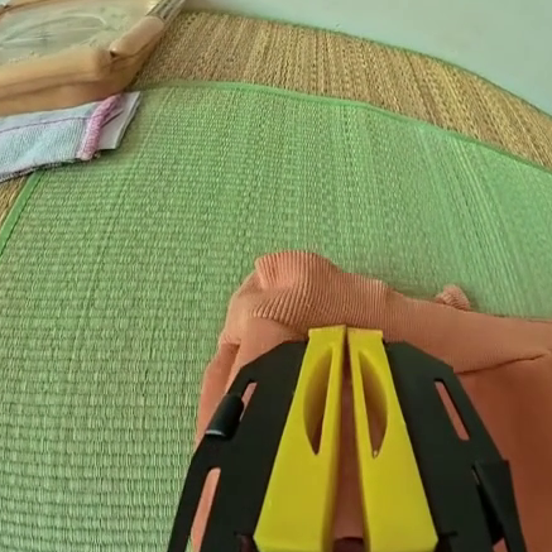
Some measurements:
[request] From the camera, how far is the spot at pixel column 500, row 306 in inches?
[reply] Roughly 12.6 inches.
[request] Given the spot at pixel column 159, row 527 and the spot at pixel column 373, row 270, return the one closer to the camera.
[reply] The spot at pixel column 159, row 527 is nearer the lens.
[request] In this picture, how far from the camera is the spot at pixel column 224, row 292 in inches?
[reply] Close to 11.3 inches.
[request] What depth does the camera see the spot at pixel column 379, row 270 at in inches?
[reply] 12.5 inches.
